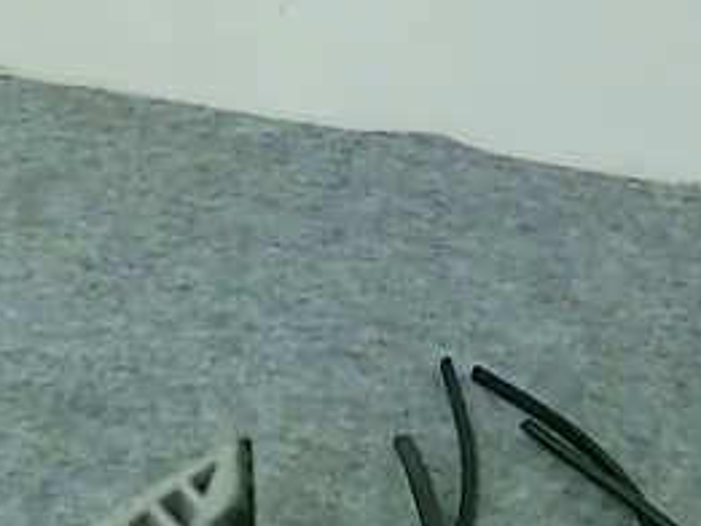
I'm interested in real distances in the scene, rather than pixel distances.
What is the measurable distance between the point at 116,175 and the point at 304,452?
13.9 cm

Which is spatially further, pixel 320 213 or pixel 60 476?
pixel 320 213

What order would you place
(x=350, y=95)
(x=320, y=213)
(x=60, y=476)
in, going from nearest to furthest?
(x=60, y=476)
(x=320, y=213)
(x=350, y=95)

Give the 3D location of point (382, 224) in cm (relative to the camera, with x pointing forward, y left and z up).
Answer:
(37.6, -1.0, 1.2)

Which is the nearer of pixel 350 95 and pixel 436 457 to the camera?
pixel 436 457

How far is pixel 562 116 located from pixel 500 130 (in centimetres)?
2.4

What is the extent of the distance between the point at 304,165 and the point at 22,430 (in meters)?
0.14

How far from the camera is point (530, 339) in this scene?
33.7 cm

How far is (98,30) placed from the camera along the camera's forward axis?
492mm

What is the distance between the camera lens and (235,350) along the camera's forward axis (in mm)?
330

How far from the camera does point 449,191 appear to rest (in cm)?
39.2

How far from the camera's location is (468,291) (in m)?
0.35

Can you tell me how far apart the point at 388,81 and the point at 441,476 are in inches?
8.08

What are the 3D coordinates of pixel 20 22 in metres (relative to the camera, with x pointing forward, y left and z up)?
(0.504, 0.136, 0.099)

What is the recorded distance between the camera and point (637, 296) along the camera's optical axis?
35.3 cm

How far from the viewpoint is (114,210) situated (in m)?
0.38

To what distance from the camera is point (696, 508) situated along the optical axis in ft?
0.96

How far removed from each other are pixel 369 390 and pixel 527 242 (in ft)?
0.27

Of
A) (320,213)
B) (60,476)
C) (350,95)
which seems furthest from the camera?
(350,95)

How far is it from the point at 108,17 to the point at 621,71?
20.3cm

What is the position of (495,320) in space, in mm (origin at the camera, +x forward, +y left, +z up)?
(343, -41, -16)

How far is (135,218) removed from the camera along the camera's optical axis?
1.240 ft
